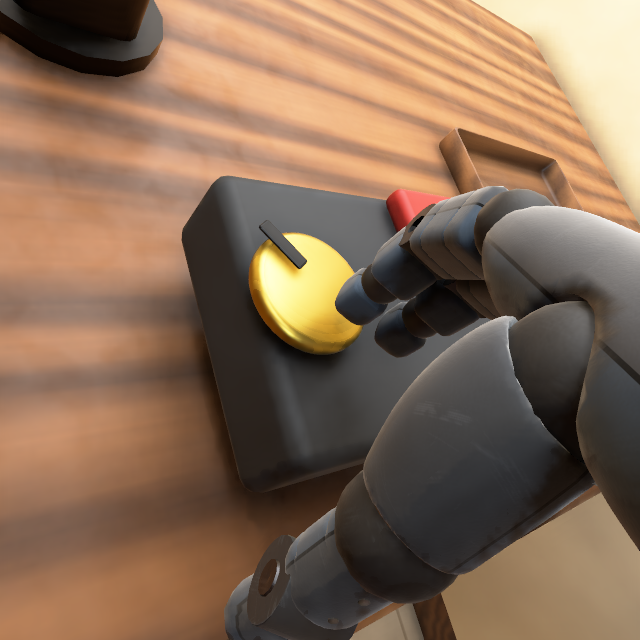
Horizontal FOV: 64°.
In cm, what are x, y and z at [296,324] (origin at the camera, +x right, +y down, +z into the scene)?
(-0.8, 0.2, 18.2)

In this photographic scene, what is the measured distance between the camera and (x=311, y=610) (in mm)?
93

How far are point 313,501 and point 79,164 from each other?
21.0cm

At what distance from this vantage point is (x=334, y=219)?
0.24 m

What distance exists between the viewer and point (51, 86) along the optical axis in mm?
276

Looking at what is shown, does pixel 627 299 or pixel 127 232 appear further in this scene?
pixel 127 232

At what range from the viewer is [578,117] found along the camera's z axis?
0.85 metres

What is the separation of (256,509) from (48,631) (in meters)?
0.09

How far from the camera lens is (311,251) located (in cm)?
20.3

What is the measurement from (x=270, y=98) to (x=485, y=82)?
1.317 ft

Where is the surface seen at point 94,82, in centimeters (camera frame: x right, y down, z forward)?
(-13.0, -13.7, 29.5)

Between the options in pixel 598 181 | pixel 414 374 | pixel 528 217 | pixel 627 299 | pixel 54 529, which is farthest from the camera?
pixel 598 181

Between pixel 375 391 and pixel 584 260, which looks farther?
pixel 375 391

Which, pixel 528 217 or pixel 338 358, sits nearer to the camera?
pixel 528 217

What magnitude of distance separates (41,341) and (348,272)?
133mm

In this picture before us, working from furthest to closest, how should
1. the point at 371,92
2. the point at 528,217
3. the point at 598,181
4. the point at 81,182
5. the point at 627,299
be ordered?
the point at 598,181 > the point at 371,92 > the point at 81,182 > the point at 528,217 > the point at 627,299

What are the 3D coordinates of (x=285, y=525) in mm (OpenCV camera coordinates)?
(-16, 98, 243)

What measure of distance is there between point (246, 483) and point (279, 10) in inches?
16.30

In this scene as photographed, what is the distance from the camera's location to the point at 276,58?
41.2 cm

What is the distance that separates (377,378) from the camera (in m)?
0.21

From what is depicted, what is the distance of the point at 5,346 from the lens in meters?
0.21

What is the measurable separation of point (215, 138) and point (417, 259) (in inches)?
8.86

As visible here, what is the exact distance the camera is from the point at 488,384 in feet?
0.23
